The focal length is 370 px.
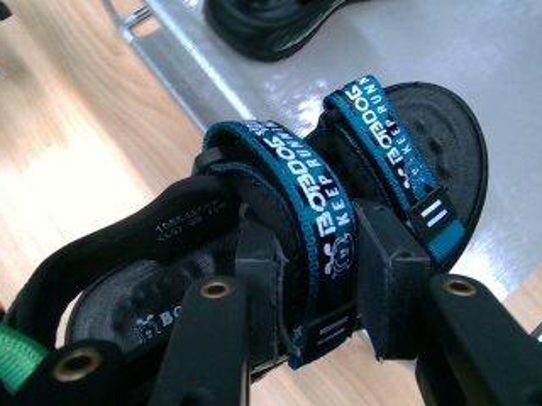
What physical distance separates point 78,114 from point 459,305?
469 millimetres

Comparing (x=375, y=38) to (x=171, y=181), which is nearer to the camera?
(x=375, y=38)

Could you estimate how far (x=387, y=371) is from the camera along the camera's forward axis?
0.377 metres

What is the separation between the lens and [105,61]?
45.1 cm

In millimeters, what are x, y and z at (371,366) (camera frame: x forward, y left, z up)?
(378, -105, -170)

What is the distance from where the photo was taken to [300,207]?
78mm

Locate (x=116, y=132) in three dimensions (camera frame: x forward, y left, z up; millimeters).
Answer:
(431, 178, 81)

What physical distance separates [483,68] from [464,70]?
1.3 cm

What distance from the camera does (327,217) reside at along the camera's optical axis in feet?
0.261

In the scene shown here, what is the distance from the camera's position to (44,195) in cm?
41.4

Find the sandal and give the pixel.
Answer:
(434, 134)

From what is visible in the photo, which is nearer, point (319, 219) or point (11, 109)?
point (319, 219)

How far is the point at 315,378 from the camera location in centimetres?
37.5

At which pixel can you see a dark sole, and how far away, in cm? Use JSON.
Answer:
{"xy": [273, 26], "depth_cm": 21.9}

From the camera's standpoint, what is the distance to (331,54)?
0.813 ft

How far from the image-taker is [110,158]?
0.424 metres

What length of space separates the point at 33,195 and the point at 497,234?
44.6 centimetres

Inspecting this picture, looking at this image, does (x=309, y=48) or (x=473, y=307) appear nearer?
(x=473, y=307)

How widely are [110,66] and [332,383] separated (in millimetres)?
440
